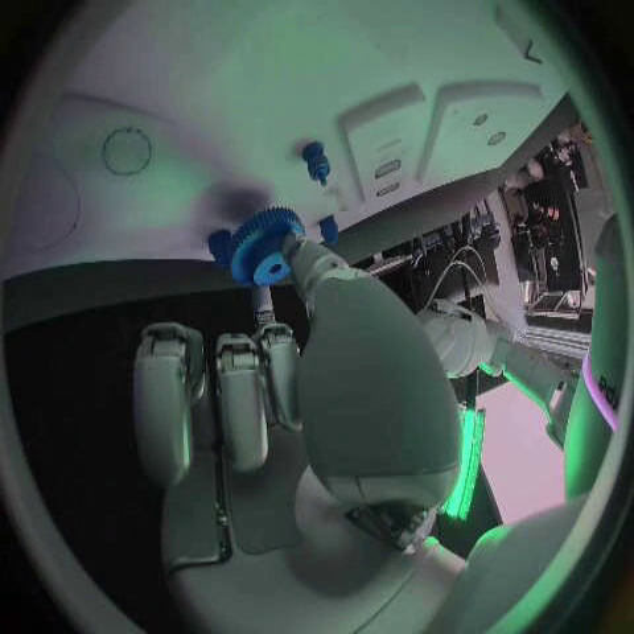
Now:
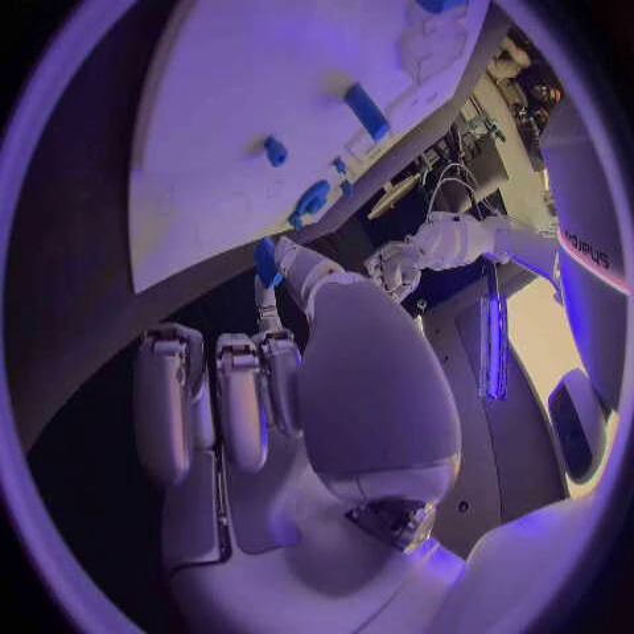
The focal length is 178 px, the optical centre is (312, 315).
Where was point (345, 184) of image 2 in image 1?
[328, 222]
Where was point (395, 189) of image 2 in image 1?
[384, 263]
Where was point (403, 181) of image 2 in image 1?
[393, 258]
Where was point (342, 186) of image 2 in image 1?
[322, 225]
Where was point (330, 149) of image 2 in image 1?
[311, 105]
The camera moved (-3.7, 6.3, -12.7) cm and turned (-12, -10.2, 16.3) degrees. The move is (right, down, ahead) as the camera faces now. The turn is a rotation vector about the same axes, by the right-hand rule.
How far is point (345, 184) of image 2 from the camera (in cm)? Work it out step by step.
Match in image 1: (328, 222)
Lens distortion: too large to triangulate
Depth by eye ≈ 29.4 cm
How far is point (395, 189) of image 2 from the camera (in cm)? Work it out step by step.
Match in image 1: (384, 263)
Lens distortion: too large to triangulate
Depth by eye ≈ 132.8 cm
